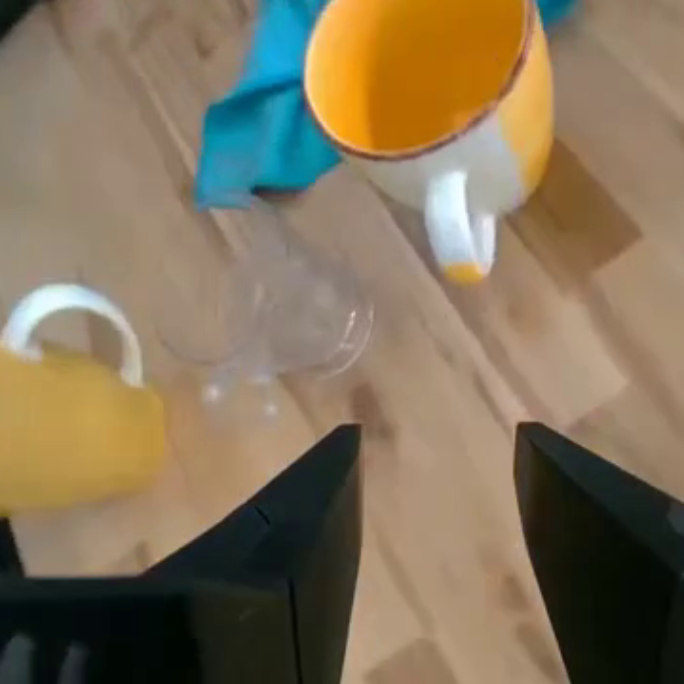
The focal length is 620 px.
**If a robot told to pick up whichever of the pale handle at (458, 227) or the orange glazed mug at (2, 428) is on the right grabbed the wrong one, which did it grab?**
the orange glazed mug

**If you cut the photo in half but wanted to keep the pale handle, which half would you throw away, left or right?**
left

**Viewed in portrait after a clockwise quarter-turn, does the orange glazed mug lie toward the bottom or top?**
top

